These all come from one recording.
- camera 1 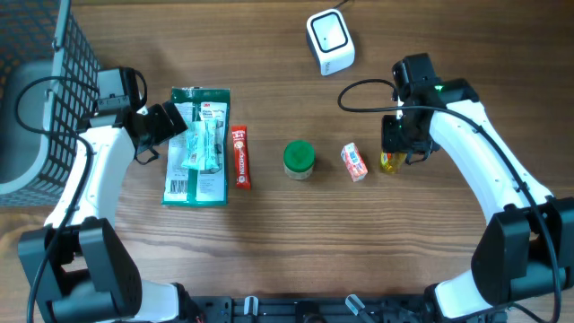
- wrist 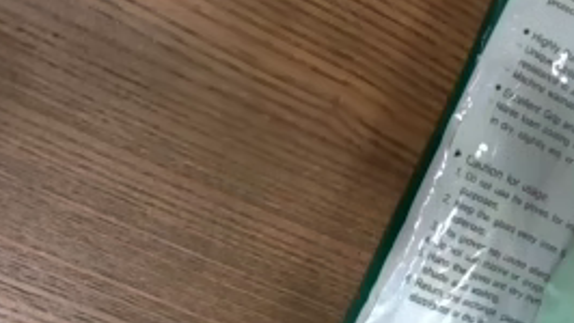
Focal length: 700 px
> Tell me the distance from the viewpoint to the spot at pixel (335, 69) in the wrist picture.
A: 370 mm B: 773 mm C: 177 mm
C
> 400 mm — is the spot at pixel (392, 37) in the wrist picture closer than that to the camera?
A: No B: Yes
B
